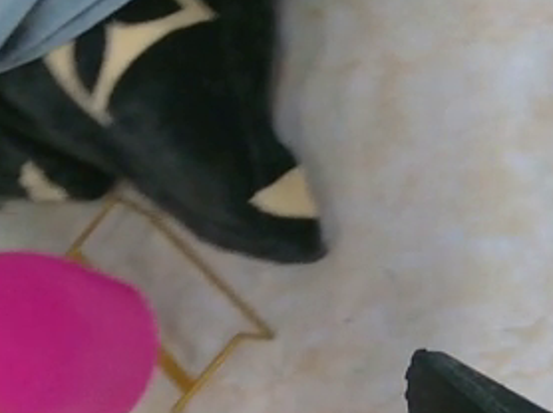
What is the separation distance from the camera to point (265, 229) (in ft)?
1.715

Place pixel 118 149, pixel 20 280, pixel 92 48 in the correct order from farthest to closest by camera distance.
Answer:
pixel 118 149 > pixel 92 48 > pixel 20 280

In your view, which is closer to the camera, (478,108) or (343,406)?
(343,406)

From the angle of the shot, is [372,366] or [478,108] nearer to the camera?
[372,366]

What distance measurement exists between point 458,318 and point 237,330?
5.98 inches

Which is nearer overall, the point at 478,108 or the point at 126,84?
the point at 126,84

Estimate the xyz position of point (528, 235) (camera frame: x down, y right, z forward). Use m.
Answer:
(0.019, 0.157, 0.503)

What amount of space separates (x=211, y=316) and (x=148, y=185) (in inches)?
4.15

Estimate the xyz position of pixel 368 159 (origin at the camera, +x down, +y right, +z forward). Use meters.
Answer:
(-0.032, 0.064, 0.558)

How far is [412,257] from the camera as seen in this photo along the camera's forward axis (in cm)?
52.4

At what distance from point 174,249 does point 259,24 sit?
0.177 meters

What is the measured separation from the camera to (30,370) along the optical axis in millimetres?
316

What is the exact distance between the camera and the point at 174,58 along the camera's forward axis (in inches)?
19.28

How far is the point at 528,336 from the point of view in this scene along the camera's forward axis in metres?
0.483

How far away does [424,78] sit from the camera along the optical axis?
0.563m

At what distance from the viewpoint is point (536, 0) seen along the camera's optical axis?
0.553 m

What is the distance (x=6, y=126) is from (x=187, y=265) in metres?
0.166

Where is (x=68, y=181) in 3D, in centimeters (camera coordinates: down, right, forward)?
(-1.9, -15.9, 58.7)

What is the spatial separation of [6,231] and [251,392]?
269mm

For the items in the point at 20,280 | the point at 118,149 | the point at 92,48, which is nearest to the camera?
the point at 20,280

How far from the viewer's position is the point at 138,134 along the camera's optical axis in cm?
50.7

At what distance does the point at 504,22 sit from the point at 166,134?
0.805 feet

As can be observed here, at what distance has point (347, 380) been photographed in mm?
512
